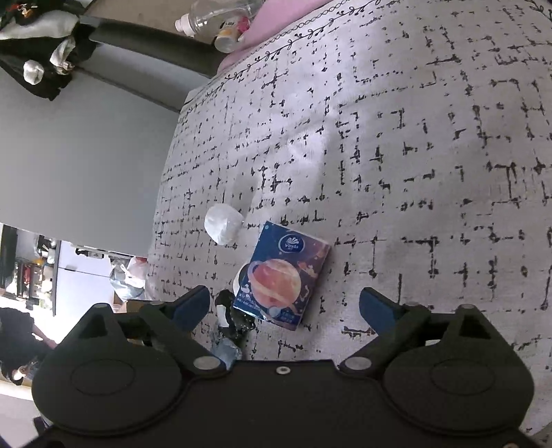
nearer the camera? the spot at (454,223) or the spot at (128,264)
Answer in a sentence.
Pretty sure it's the spot at (454,223).

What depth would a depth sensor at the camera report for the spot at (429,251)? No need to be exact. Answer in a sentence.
It's 14 cm away.

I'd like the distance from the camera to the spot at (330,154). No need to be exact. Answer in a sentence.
The depth is 22 cm.

